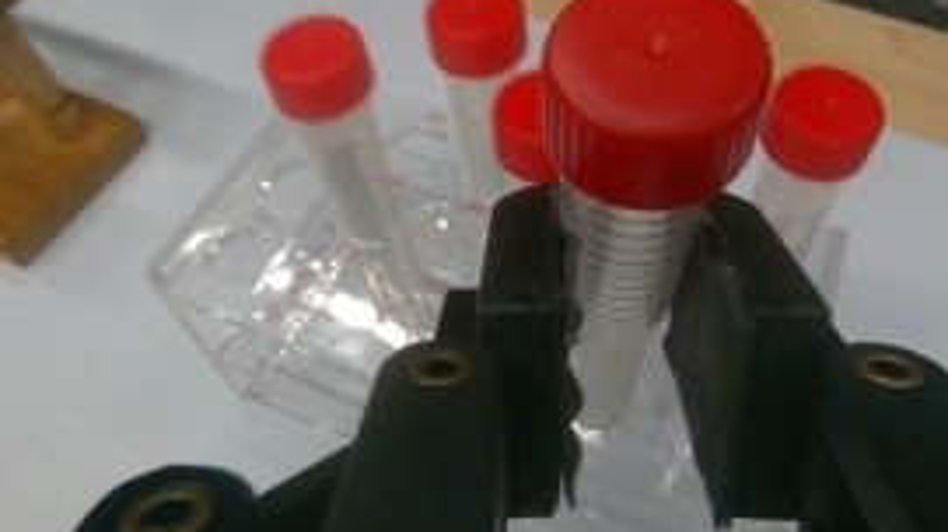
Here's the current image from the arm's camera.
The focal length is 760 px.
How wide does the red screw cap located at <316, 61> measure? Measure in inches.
0.7 inches
